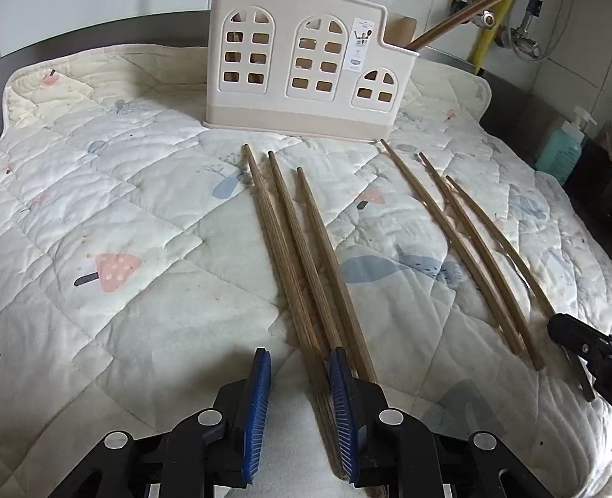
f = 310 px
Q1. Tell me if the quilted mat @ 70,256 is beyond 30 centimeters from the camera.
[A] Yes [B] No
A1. B

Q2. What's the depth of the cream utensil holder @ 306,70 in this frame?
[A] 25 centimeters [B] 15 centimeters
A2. A

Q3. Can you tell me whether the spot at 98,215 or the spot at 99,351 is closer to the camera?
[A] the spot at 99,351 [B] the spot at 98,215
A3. A

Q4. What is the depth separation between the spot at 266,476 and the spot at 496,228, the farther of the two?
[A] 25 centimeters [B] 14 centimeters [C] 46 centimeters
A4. B

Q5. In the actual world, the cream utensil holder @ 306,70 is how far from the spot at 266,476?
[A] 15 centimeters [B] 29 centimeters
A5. B

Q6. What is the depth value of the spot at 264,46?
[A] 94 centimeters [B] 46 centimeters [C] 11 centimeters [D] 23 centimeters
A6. D

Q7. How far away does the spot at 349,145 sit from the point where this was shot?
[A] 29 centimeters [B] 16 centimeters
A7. A

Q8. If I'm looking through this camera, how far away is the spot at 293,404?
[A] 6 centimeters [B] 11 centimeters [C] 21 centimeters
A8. B

